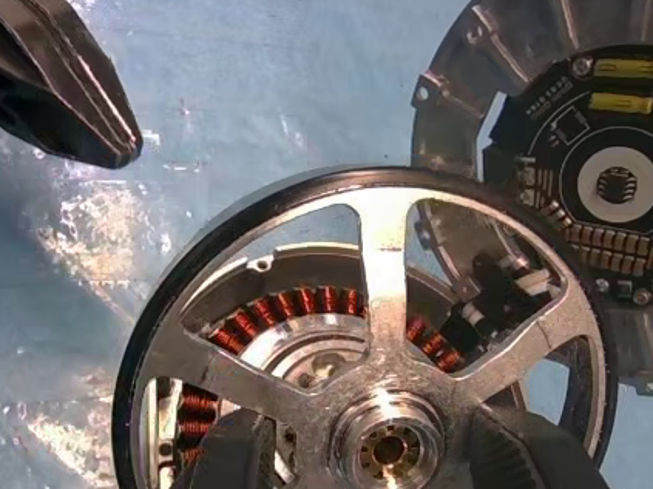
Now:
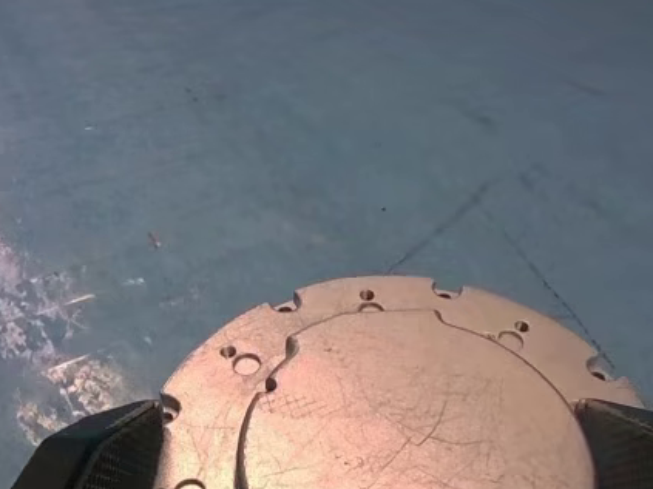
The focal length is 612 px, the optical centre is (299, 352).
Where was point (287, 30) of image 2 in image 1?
out of view
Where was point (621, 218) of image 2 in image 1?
hidden
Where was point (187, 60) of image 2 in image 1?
out of view
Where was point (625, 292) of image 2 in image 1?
hidden
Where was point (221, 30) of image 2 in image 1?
out of view
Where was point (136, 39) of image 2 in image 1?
out of view
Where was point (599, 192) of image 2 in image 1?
hidden
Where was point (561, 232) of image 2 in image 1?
hidden
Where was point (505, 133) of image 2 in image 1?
hidden
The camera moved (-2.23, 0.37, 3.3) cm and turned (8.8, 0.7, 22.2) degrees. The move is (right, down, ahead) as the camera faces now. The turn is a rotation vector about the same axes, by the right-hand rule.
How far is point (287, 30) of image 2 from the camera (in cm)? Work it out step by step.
Match in image 1: out of view, so can't triangulate
Depth ~ 31.1 cm
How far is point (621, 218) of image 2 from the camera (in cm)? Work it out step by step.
Match in image 1: hidden, so can't triangulate
Depth ~ 21.4 cm
